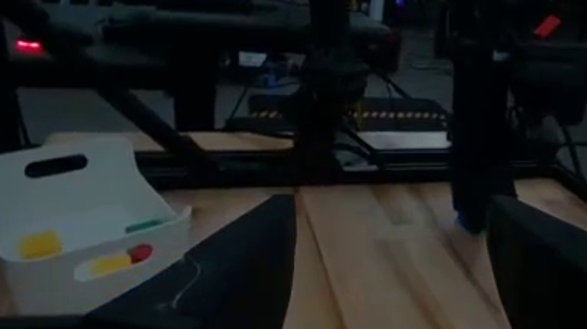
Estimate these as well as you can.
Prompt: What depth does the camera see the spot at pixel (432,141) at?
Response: ~77.9cm

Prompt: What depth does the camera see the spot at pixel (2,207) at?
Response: ~48.4cm

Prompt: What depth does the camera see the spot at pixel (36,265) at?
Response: ~36.9cm

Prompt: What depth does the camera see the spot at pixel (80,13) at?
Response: ~117.9cm

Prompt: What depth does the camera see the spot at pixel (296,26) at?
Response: ~92.1cm

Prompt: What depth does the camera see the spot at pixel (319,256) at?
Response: ~51.7cm

